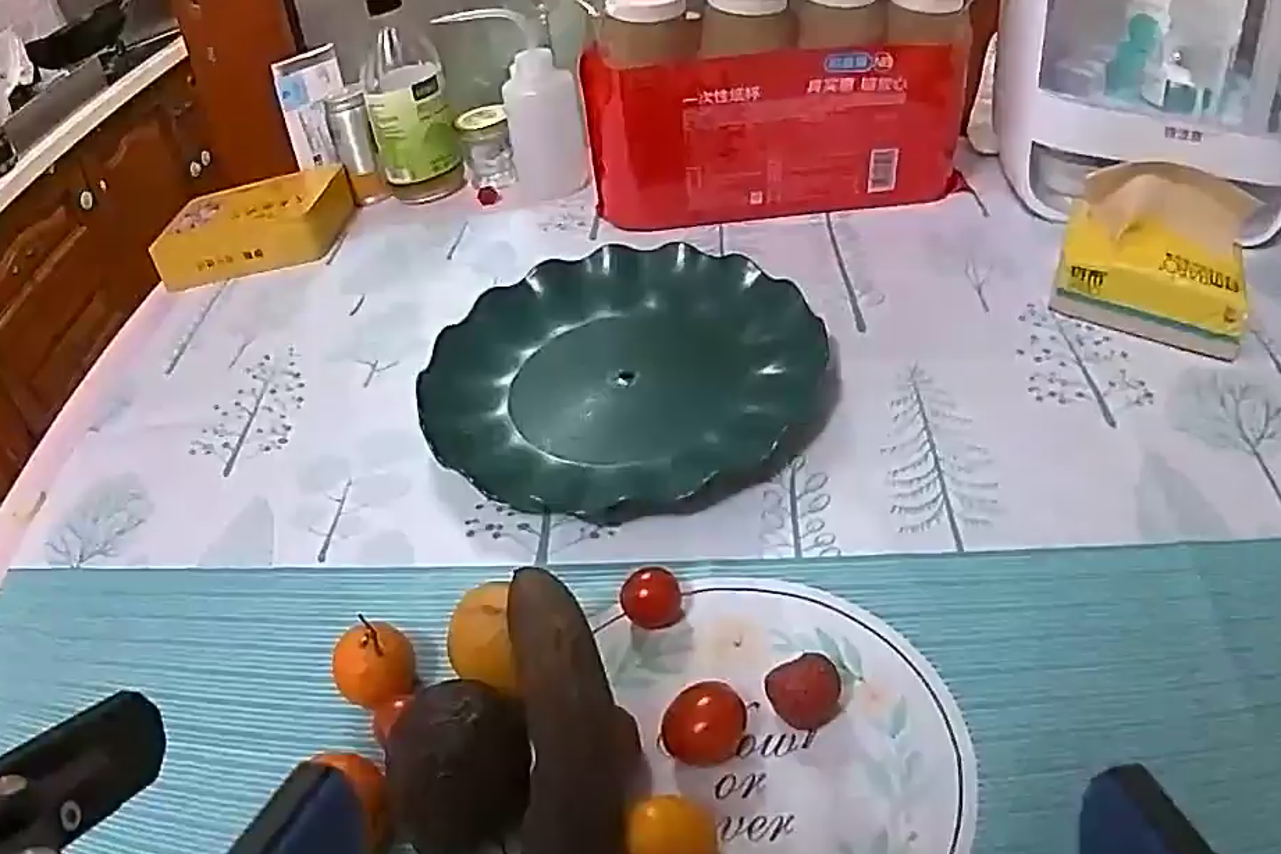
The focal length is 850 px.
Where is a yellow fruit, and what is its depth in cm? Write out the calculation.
Position in the image: (668, 829)
Edges: (627, 836), (718, 836)
Size in pixels = 718 - 627 = 91 px
Actual size ≈ 3.4 cm
Distance = focal length · actual size / size in pixels = 850 · 3.4 / 91 = 31.8 cm
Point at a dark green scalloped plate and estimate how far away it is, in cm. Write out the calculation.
Position in the image: (615, 384)
Edges: (424, 433), (825, 328)
Size in pixels = √((825 - 424)² + (433 - 328)²) = 415 px
Actual size ≈ 24.1 cm
Distance = focal length · actual size / size in pixels = 850 · 24.1 / 415 = 49.4 cm
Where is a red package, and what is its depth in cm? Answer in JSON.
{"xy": [776, 132], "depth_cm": 57.0}
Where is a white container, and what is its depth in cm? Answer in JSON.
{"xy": [545, 113], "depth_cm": 63.4}
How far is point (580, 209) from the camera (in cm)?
66.9
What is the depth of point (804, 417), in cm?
48.0
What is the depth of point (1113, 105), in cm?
53.0
